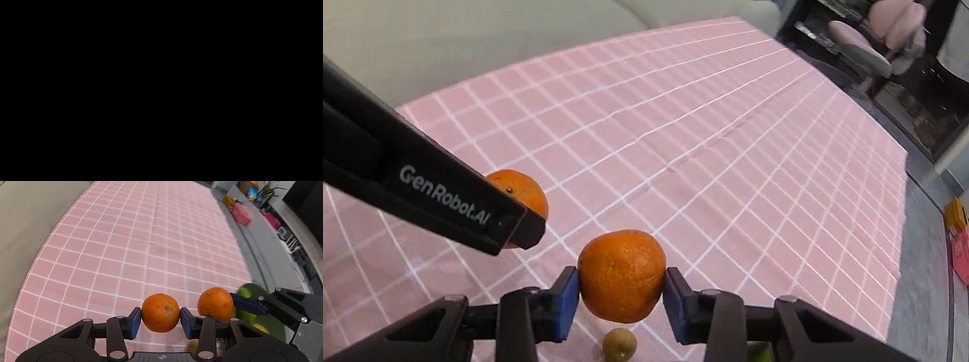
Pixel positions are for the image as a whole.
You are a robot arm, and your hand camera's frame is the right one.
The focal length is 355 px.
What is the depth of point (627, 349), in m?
0.223
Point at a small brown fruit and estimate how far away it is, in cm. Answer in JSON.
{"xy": [621, 345], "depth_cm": 22.2}
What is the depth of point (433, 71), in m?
0.382
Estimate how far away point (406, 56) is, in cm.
37.9
